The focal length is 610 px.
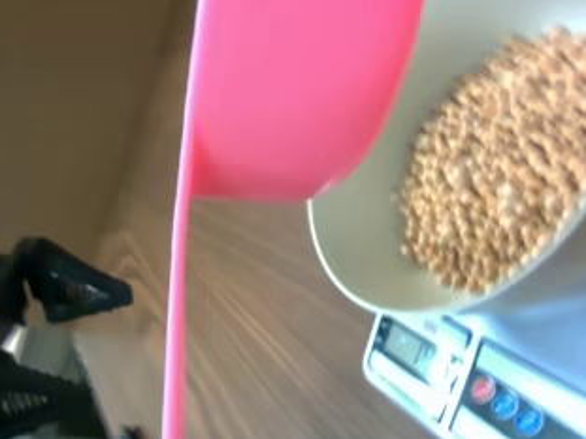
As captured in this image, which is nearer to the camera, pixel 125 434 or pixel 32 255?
pixel 32 255

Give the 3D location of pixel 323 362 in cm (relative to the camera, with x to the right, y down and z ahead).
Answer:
(2.1, 10.7, 46.2)

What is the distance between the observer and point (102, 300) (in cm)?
40.6

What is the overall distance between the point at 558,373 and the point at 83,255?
884mm

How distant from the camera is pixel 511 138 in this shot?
0.983 ft

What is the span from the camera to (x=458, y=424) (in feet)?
1.10

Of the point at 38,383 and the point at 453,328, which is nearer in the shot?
the point at 38,383

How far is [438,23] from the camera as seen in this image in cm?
32.4

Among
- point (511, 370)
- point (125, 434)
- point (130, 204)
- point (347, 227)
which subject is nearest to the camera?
point (511, 370)

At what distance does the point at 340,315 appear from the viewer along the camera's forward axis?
18.12 inches

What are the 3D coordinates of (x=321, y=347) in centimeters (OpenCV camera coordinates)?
(2.0, 9.7, 46.9)

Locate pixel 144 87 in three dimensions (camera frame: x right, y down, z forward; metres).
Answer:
(-0.248, -0.220, 1.003)

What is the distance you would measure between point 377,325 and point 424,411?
0.206 feet

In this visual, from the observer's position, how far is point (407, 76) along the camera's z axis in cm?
34.7

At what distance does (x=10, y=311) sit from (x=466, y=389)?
11.05 inches

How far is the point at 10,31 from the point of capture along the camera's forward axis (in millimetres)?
885

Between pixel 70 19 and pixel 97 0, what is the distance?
51 mm

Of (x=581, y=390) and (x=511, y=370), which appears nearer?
(x=581, y=390)

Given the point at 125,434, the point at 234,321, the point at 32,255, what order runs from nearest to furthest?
1. the point at 32,255
2. the point at 234,321
3. the point at 125,434

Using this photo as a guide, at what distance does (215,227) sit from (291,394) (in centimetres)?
24.2

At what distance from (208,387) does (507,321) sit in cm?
35.0

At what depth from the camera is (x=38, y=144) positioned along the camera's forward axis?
94.7 cm

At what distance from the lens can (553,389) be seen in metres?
0.29
